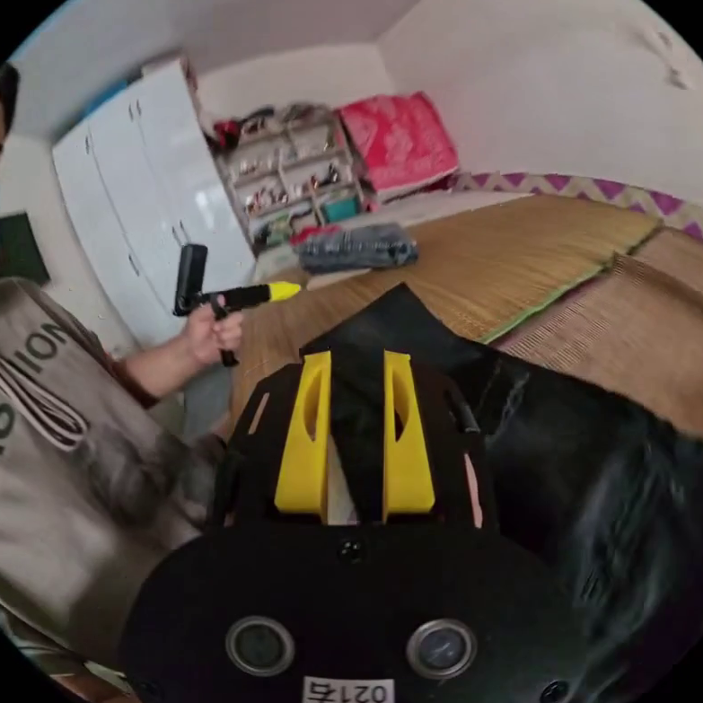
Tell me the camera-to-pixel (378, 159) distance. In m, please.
1.95

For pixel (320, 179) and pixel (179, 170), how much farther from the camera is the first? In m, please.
0.76

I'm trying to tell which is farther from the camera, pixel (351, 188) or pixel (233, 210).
pixel (351, 188)

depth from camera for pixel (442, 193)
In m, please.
2.18

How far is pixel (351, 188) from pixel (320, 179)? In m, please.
0.33

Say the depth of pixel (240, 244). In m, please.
1.89

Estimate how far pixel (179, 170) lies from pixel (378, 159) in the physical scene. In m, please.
1.69

